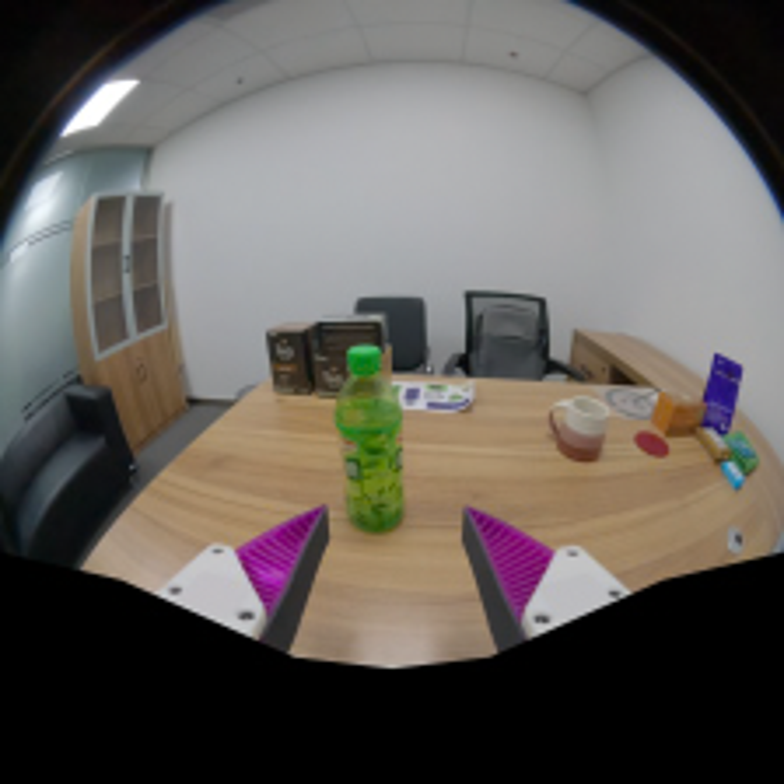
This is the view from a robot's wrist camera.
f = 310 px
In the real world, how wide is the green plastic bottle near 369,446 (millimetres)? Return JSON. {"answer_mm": 54}
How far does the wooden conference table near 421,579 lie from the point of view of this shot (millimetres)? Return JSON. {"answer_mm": 258}
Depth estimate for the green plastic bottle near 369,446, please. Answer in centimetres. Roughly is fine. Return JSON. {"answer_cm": 27}
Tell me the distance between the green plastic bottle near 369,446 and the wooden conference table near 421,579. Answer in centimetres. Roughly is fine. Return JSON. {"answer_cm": 14}
